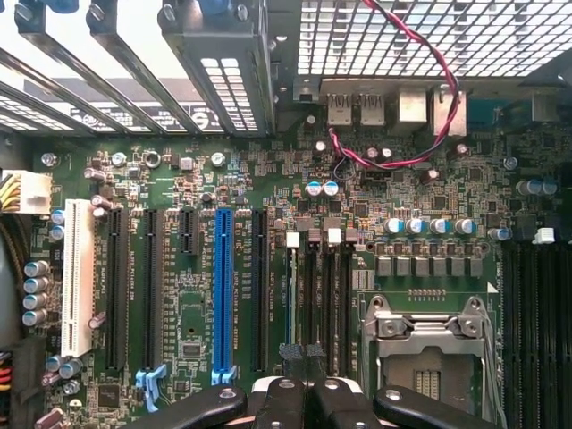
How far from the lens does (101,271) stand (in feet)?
0.669

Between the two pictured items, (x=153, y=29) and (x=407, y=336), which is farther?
(x=407, y=336)

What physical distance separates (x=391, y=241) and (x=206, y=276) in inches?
4.27

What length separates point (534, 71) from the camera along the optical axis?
0.539ft

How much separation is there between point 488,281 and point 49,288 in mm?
255

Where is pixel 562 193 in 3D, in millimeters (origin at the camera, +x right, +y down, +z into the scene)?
(163, -15, 205)

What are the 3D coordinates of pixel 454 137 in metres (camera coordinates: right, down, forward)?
(0.087, -0.042, 0.179)

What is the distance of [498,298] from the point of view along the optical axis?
0.202 metres

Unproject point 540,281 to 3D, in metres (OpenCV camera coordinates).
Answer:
(0.147, 0.036, 0.201)

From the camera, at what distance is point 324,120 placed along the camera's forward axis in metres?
0.204

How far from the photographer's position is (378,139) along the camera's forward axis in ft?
0.670

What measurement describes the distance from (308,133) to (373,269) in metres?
0.088

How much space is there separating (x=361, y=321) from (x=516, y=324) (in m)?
0.089

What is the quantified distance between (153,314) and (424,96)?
0.616 feet

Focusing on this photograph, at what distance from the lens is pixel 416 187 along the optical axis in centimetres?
20.5

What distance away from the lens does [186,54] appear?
108mm

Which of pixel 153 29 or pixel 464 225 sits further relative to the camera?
pixel 464 225

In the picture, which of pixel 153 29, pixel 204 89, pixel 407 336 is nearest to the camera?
pixel 153 29

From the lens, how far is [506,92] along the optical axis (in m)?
0.182

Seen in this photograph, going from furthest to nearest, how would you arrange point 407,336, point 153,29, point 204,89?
point 407,336 → point 204,89 → point 153,29

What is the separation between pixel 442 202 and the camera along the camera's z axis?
8.03 inches

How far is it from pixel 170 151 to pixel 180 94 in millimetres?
56

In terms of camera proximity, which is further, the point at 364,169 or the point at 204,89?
the point at 364,169
